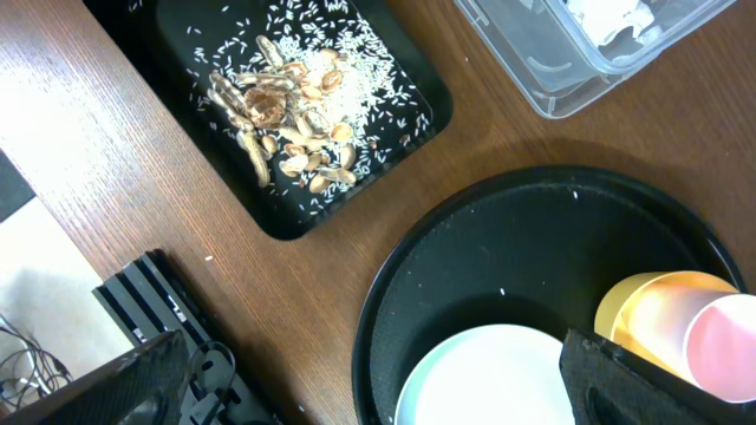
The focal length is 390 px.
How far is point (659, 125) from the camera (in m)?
0.35
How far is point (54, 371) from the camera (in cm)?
120.0
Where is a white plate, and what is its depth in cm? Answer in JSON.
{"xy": [484, 381], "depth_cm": 35.8}
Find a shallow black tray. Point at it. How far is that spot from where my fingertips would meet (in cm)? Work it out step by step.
Where the fingertips would meet: at (375, 349), depth ≈ 9.5 cm
Shallow black tray: at (545, 234), depth ≈ 35.3 cm
Ahead = object depth − fingertip depth = 35.3 − 9.5 = 25.8 cm
Right of the fingertips ≈ 15.4 cm
Down from the fingertips ≈ -1.5 cm
Straight-line distance = √(ahead² + right² + down²) = √(25.8² + 15.4² + (-1.5)²) = 30.1 cm
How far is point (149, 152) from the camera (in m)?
0.35
